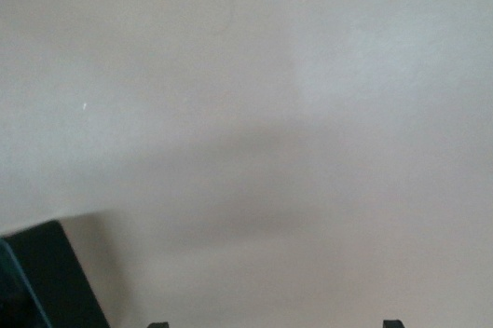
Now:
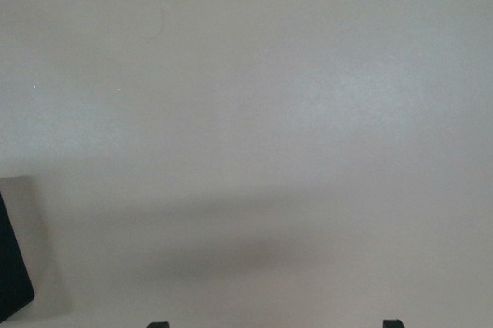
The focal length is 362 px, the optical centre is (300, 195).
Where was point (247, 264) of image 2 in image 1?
[350, 286]
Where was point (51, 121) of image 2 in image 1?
[110, 145]
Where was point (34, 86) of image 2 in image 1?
[84, 105]
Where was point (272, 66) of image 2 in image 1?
[373, 54]
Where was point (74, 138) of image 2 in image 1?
[138, 162]
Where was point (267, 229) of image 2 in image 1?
[372, 247]
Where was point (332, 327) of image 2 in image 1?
out of view
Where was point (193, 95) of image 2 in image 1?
[276, 99]
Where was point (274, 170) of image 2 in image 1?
[379, 179]
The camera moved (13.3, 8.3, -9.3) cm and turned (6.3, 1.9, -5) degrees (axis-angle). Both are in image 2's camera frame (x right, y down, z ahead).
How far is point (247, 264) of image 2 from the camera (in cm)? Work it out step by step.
Same point in image 1: (350, 286)
Lens distortion: small
With the camera's turn undone = (350, 286) rotated by (-6.3, -1.9, 5) degrees = (329, 333)
Disparity in x = 329 - 247 = 82 px
Pixels from centre = 329 - 300 = 29 px
Depth = (focal length · move right - pixels from centre · move ahead) / disparity = (362 · 13.3 - 29 · (-9.3)) / 82 = (4814.6 - (-269.7)) / 82 = 5084.3 / 82 = 62.0 cm
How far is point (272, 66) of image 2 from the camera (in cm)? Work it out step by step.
Same point in image 1: (373, 54)
Lens distortion: small
With the camera's turn undone = (373, 54) rotated by (-6.3, -1.9, 5) degrees = (368, 105)
Disparity in x = 368 - 272 = 96 px
Pixels from centre = 368 - 300 = 68 px
Depth = (focal length · move right - pixels from centre · move ahead) / disparity = (362 · 13.3 - 68 · (-9.3)) / 96 = (4814.6 - (-632.4)) / 96 = 5447 / 96 = 56.7 cm
